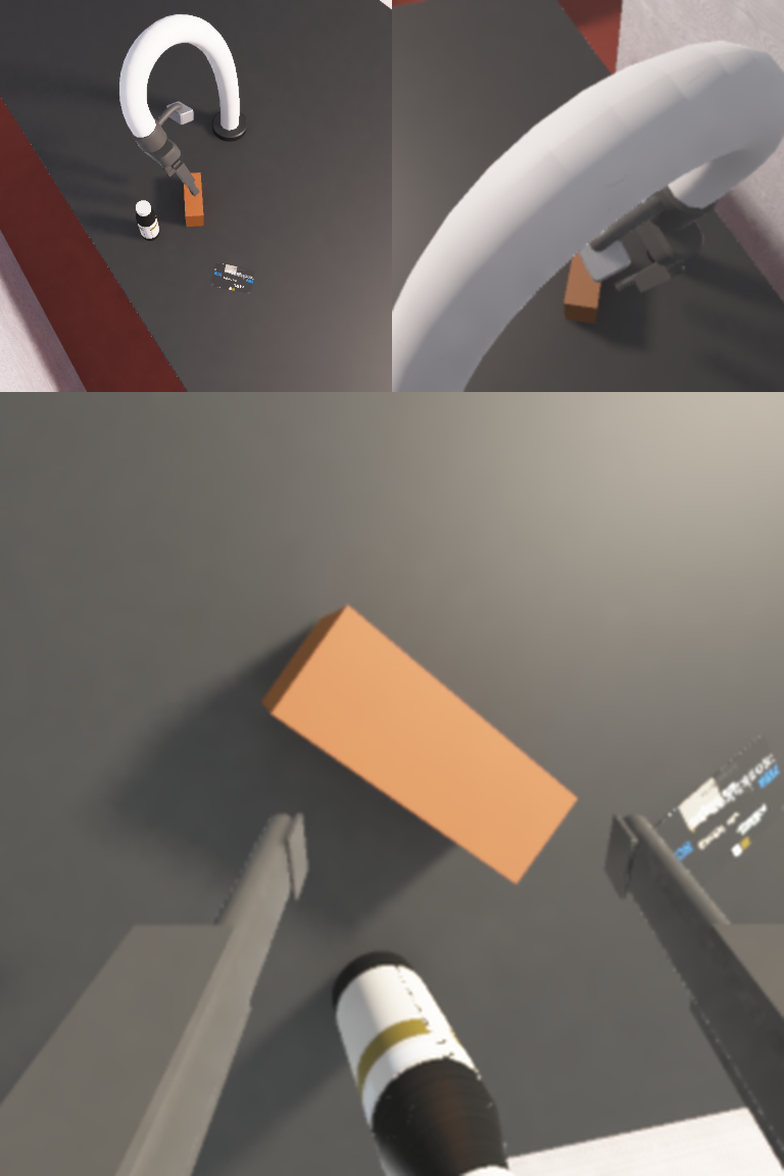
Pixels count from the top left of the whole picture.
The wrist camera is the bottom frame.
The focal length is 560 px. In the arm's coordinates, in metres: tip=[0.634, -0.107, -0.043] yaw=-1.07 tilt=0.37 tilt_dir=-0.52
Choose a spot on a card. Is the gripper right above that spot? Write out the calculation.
Card: at (725, 812)
Spot straight below the gripper: (404, 801)
Error right in the picture ≈ 0.206 m
Error up in the picture ≈ -0.034 m
Picture right, in the arm's axes = (cos(yaw), sin(yaw)) = (cos(-1.07), sin(-1.07)) = (0.480, -0.877)
Picture up, in the arm's axes = (-sin(yaw), cos(yaw)) = (0.877, 0.480)
Move = error right × picture right + error up × picture up = 0.206 × (0.480, -0.877) + (-0.034) × (0.877, 0.480) = (0.069, -0.197) m
Goal = tip + move = (0.634, -0.107) + (0.069, -0.197) = (0.703, -0.304) m
Distance to move = √(0.069² + (-0.197)²) = 0.209 m
Lined up (within 0.02 m)? 0.209 ≥ 0.02, so no
